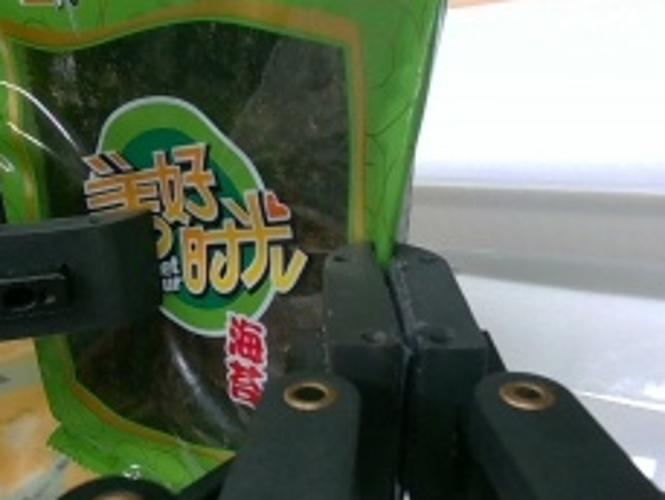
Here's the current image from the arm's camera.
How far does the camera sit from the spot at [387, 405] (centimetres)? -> 7.5 centimetres
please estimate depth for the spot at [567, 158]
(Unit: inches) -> 10.4 inches
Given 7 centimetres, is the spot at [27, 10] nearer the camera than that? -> no
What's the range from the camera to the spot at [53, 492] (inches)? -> 8.8 inches
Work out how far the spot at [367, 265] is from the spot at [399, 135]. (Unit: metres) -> 0.022 metres
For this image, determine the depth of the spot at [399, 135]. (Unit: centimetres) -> 9.9 centimetres
